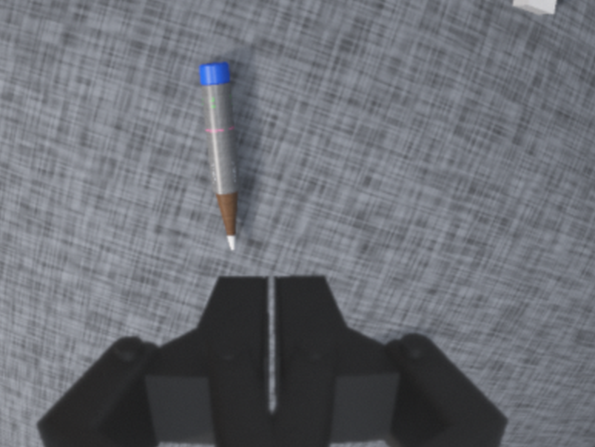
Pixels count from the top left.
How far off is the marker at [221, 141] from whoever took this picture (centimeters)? 30.4 cm
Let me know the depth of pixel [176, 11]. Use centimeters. 28.9 cm
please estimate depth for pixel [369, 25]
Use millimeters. 303 mm
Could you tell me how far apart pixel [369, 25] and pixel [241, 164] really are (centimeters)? 12.4 cm
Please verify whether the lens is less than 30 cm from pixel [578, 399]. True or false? false
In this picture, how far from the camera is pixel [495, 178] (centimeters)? 35.1 cm
